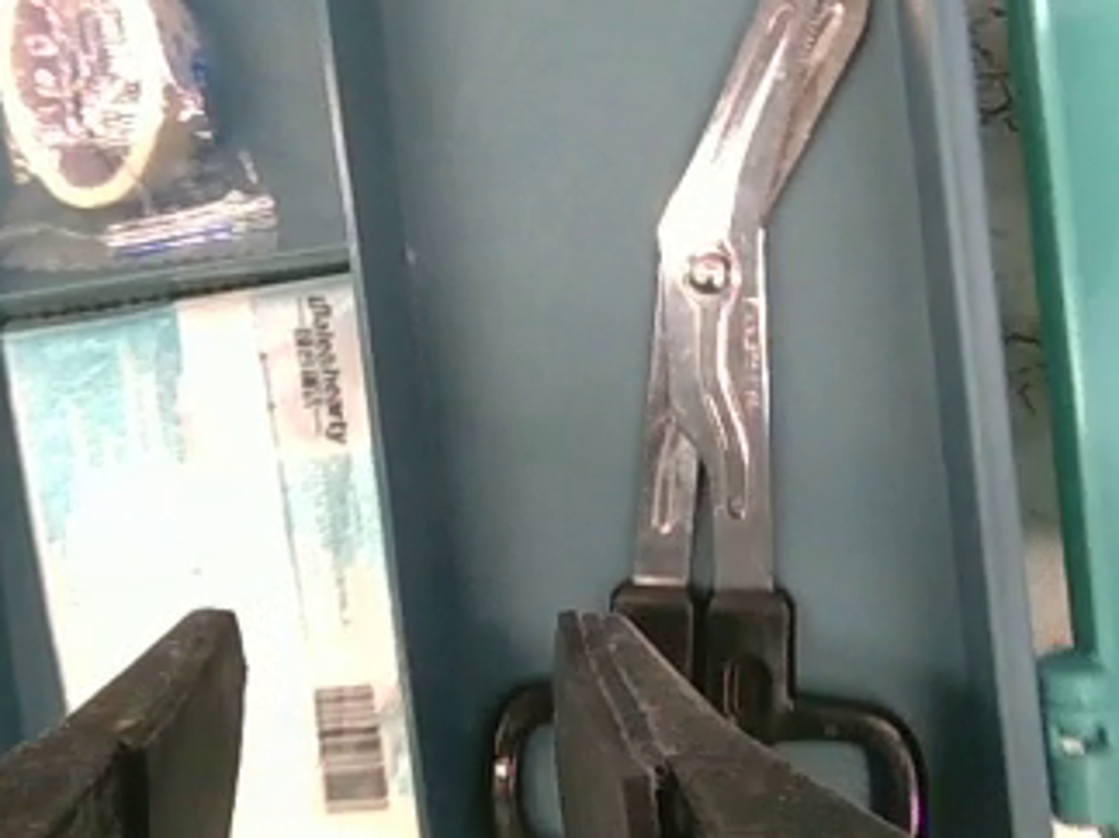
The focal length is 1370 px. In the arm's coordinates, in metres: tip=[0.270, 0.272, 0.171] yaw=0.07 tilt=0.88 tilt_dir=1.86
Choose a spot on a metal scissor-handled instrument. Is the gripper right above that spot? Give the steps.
Metal scissor-handled instrument: at (725, 635)
Going straight down, the gripper lands at: (498, 586)
Offset right in the picture: about 0.032 m
Offset up in the picture: about -0.005 m
Picture right, in the arm's axes = (cos(yaw), sin(yaw)) = (cos(0.07), sin(0.07)) = (0.998, 0.070)
Picture up, in the arm's axes = (-sin(yaw), cos(yaw)) = (-0.070, 0.998)
Move = offset right * picture right + offset up * picture up = 0.032 * (0.998, 0.070) + (-0.005) * (-0.070, 0.998) = (0.032, -0.003) m
Target = tip + move = (0.270, 0.272) + (0.032, -0.003) = (0.302, 0.269) m
Distance to move = sqrt(0.032^2 + (-0.003)^2) = 0.032 m
Lined up (within 0.02 m)? 0.032 >= 0.02, so no
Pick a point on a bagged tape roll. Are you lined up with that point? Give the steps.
Bagged tape roll: at (102, 109)
Going straight down, the gripper lands at: (498, 586)
Offset right in the picture: about -0.053 m
Offset up in the picture: about 0.069 m
Picture right, in the arm's axes = (cos(yaw), sin(yaw)) = (cos(0.07), sin(0.07)) = (0.998, 0.070)
Picture up, in the arm's axes = (-sin(yaw), cos(yaw)) = (-0.070, 0.998)
Move = offset right * picture right + offset up * picture up = -0.053 * (0.998, 0.070) + 0.069 * (-0.070, 0.998) = (-0.058, 0.065) m
Target = tip + move = (0.270, 0.272) + (-0.058, 0.065) = (0.212, 0.337) m
Distance to move = sqrt((-0.058)^2 + 0.065^2) = 0.087 m
Lined up (within 0.02 m)? 0.087 >= 0.02, so no
